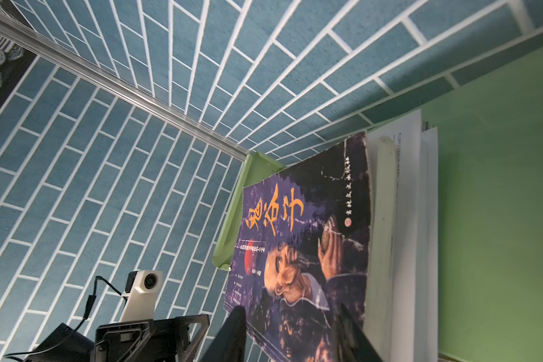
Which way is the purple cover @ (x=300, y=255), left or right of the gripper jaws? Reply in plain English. Relative to the end effector, the purple cover @ (x=300, y=255) falls on the right.
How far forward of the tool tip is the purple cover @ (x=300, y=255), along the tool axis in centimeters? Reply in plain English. The axial distance from the jaws to the purple cover @ (x=300, y=255) is 6.8 cm.
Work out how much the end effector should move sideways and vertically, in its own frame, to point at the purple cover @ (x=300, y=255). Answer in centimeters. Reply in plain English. In the tool frame, pointing the fingers straight at the purple cover @ (x=300, y=255) calls for a shift of 1.4 cm right and 3.0 cm down.
